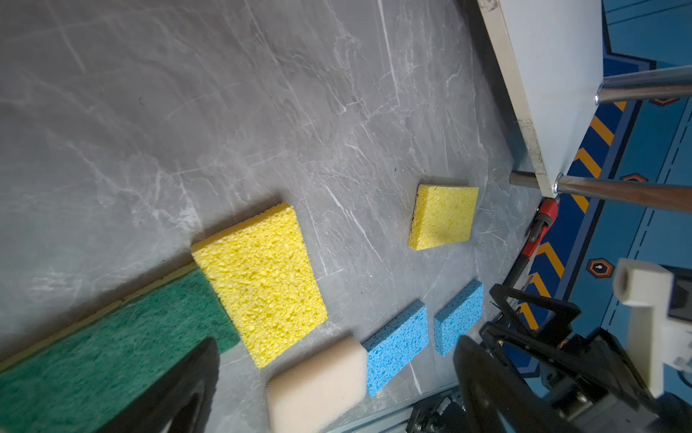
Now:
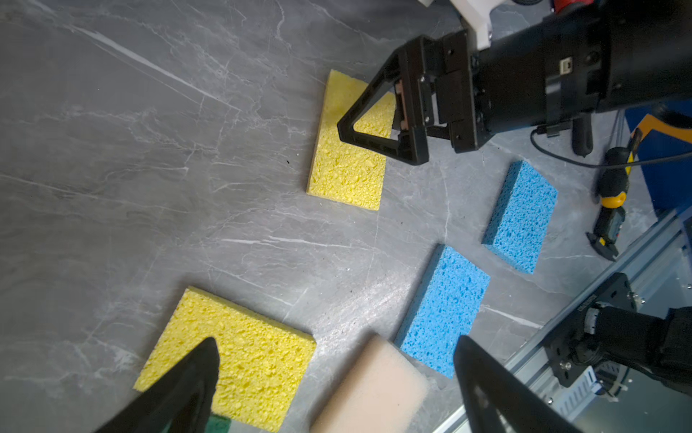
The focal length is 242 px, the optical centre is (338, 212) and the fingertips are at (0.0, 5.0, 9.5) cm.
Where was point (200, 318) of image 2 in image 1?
[283, 236]
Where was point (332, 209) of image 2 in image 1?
[392, 226]
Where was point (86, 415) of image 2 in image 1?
[117, 243]
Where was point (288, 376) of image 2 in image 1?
[297, 329]
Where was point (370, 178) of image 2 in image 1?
[421, 228]
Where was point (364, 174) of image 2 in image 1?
[421, 223]
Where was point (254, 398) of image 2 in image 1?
[266, 331]
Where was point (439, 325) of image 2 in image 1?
[389, 356]
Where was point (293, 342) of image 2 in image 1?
[318, 305]
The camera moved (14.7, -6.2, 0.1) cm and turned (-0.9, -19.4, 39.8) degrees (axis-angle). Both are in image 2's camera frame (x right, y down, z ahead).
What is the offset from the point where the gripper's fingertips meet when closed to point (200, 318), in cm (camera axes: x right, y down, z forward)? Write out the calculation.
Match in image 1: (283, 236)
Lens distortion: small
With the camera's turn undone = (283, 236) rotated by (0.9, 19.4, -39.8) degrees = (386, 234)
Parallax in x = 386 - 200 = 186 px
Pixels from centre = 386 - 338 = 48 px
Depth = (focal length · move right - pixels from centre · move ahead) / parallax = (242 · 14.7 - 48 · 0.1) / 186 = (3557.4 - 4.8) / 186 = 3552.6 / 186 = 19.1 cm
Right of the camera ≈ -10.8 cm
Down from the camera ≈ 7.8 cm
From the fingertips = (right, down, depth) - fingertips = (-10.8, 7.8, 19.1) - (0.0, 5.0, 9.5) = (-10.8, 2.8, 9.6) cm
Between the fingers? no
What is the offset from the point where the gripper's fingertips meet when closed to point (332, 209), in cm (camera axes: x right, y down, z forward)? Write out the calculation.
Match in image 1: (392, 226)
Lens distortion: small
With the camera's turn undone = (392, 226) rotated by (0.9, 19.4, -39.8) degrees = (476, 151)
Parallax in x = 476 - 332 = 144 px
Pixels from centre = 476 - 338 = 138 px
Depth = (focal length · move right - pixels from centre · move ahead) / parallax = (242 · 14.7 - 138 · 0.1) / 144 = (3557.4 - 13.8) / 144 = 3543.6 / 144 = 24.6 cm
Right of the camera = (x - centre x) · depth / focal length = (332 - 338) · 24.6 / 242 = -0.6 cm
Down from the camera = (y - centre y) · depth / focal length = (209 - 212) · 24.6 / 242 = -0.3 cm
From the fingertips = (right, down, depth) - fingertips = (-0.6, -0.3, 24.6) - (0.0, 5.0, 9.5) = (-0.6, -5.3, 15.1) cm
Between the fingers? no
